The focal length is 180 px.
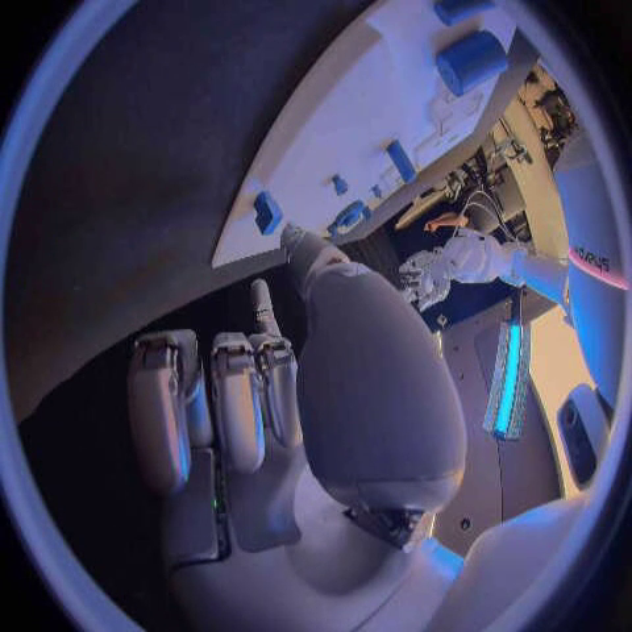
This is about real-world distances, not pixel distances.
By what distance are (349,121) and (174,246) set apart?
0.529 ft

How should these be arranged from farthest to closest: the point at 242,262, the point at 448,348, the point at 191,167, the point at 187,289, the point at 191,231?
the point at 448,348 → the point at 242,262 → the point at 187,289 → the point at 191,231 → the point at 191,167

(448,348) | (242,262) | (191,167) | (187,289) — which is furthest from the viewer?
(448,348)

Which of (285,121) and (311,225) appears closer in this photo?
(285,121)

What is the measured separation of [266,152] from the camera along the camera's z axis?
9.9 cm

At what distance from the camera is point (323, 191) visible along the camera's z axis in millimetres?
175

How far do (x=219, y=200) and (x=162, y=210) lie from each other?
0.046m

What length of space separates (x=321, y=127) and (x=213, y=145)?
0.068 m

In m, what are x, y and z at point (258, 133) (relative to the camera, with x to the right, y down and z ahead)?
(-0.035, -0.095, 0.090)

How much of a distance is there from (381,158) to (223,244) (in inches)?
7.57

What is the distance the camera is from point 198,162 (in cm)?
8.0

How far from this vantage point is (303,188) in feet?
0.488

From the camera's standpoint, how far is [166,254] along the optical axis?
122mm

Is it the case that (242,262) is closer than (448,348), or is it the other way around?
(242,262)

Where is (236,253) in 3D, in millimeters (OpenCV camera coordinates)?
(-90, -59, 196)

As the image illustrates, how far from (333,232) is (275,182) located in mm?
226

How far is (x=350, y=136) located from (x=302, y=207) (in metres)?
0.090

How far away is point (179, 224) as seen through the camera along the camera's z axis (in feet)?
0.356

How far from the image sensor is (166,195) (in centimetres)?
8.1

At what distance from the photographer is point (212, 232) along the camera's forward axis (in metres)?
0.147

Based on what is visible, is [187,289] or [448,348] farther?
[448,348]

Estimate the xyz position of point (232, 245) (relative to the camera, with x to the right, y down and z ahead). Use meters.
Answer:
(-0.086, -0.061, 0.176)

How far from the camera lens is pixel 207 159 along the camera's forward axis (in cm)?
8.3
